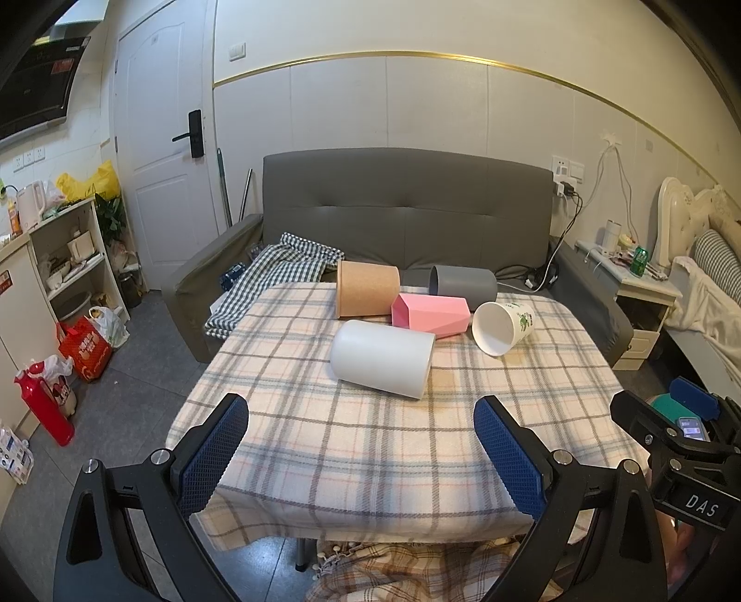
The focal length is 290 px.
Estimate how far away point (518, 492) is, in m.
0.07
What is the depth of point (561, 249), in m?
0.87
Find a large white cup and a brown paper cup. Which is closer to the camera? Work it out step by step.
Large white cup: at (500, 327), depth ≈ 34.1 cm
Brown paper cup: at (366, 287), depth ≈ 39.0 cm
Comparison: 34.1 < 39.0
Answer: large white cup
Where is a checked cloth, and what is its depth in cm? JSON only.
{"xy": [281, 268], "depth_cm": 91.2}
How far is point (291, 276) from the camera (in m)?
0.88
